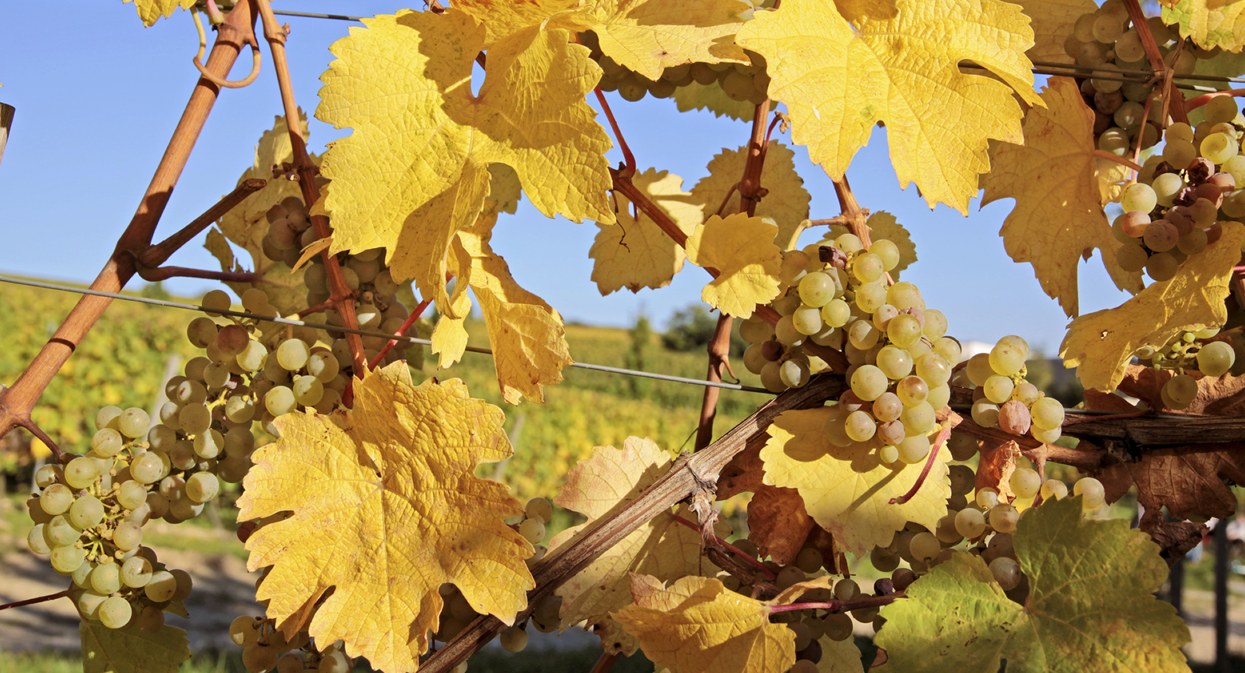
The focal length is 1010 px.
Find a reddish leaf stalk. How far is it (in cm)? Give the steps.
Position in the image: (733, 550)
Edge pixels: (672, 515), (777, 577)
Size in pixels = sqrt((777 - 672)**2 + (577 - 515)**2) = 122 px
True size ~ 5.1 cm
Depth = focal length * true size / size in pixels = 1010 * 5.1 / 122 = 42.2 cm
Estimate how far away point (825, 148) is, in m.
0.37
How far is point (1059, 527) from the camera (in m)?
0.38
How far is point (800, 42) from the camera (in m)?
0.38
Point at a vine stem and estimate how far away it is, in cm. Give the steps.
Position in the image: (722, 318)
Edge pixels: (702, 447), (767, 99)
Size in pixels = sqrt((767 - 702)**2 + (447 - 99)**2) = 354 px
True size ~ 16.6 cm
Depth = focal length * true size / size in pixels = 1010 * 16.6 / 354 = 47.4 cm
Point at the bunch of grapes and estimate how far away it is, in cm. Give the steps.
Position in the image: (113, 521)
Edge pixels: (111, 406), (116, 628)
Size in pixels = sqrt((116 - 111)**2 + (628 - 406)**2) = 222 px
True size ~ 10.5 cm
Depth = focal length * true size / size in pixels = 1010 * 10.5 / 222 = 47.8 cm
